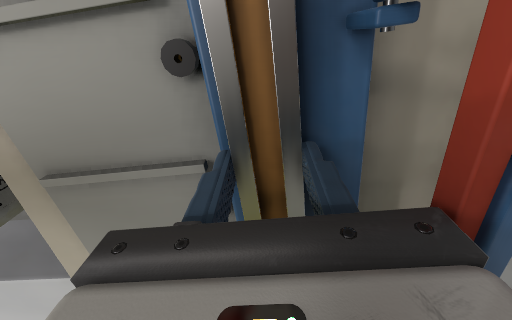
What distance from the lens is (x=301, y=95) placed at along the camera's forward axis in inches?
6.17

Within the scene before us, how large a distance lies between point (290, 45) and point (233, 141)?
0.06 metres

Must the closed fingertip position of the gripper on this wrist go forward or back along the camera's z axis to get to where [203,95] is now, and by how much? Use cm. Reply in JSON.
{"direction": "forward", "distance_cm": 4.8}

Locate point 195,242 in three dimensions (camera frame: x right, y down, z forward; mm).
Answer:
(-19, 26, 72)

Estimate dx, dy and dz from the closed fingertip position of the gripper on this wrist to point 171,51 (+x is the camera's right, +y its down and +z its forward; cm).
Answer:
(-7.4, -8.3, 1.6)

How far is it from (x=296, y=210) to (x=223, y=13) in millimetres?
131

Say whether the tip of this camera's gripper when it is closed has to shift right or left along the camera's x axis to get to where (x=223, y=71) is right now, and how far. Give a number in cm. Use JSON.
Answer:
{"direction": "left", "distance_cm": 2.6}

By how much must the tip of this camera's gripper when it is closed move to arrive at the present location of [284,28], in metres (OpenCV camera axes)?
(0.006, -0.064, -0.048)

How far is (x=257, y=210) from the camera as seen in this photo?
0.17m

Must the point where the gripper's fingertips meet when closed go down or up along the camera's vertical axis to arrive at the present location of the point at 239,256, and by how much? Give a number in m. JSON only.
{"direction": "down", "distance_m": 0.028}

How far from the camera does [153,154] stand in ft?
0.80

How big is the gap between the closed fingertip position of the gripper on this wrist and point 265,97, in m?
0.04

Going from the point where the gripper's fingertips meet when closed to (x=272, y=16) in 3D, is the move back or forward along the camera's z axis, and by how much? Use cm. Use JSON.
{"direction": "back", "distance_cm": 5.0}

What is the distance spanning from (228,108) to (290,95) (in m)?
0.04

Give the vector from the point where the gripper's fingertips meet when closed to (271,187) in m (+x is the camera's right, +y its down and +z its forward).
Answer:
(0.003, 0.022, 0.009)

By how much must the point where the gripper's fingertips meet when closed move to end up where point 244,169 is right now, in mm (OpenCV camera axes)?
(-16, 8, -8)

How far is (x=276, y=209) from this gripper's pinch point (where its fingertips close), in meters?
0.04

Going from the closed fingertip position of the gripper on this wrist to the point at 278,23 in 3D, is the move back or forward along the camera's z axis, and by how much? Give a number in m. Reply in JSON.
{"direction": "back", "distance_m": 0.049}

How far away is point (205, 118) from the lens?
222mm

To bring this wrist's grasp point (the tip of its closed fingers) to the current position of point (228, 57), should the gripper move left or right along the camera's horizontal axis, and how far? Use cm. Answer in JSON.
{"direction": "left", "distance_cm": 2.3}
